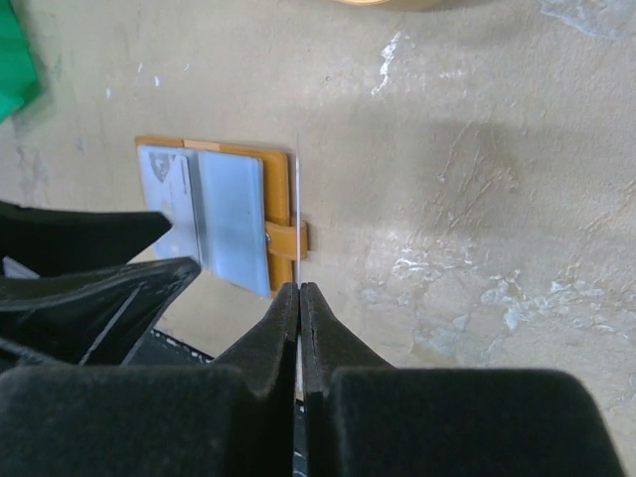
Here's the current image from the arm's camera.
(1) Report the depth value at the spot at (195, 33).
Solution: 27.6 cm
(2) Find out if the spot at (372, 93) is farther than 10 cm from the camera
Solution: Yes
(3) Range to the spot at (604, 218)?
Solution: 17.4 cm
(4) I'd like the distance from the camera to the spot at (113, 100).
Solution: 35.3 cm
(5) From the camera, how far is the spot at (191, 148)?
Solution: 30.1 cm
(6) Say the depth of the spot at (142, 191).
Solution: 36.7 cm
